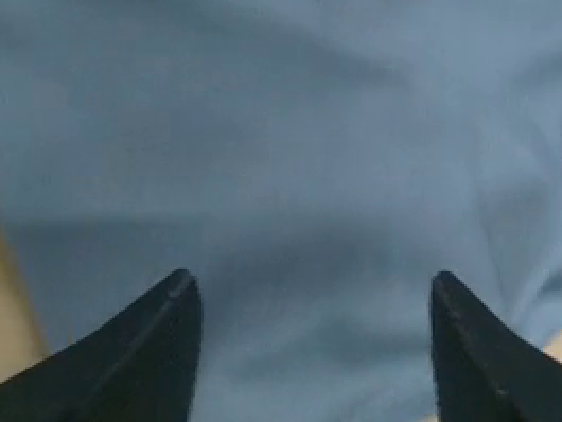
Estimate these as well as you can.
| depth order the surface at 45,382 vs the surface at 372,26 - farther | the surface at 372,26 |
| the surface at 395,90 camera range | 19 cm |
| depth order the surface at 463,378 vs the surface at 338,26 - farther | the surface at 338,26 |
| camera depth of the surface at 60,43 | 17 cm |
